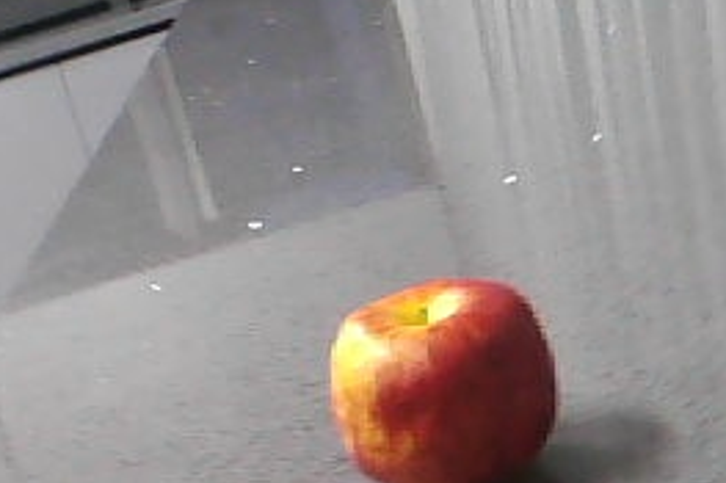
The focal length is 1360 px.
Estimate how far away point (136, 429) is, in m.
0.600
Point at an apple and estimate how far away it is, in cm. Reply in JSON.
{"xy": [445, 396], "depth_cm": 40.5}
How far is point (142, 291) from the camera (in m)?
0.827
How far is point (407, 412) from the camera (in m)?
0.410
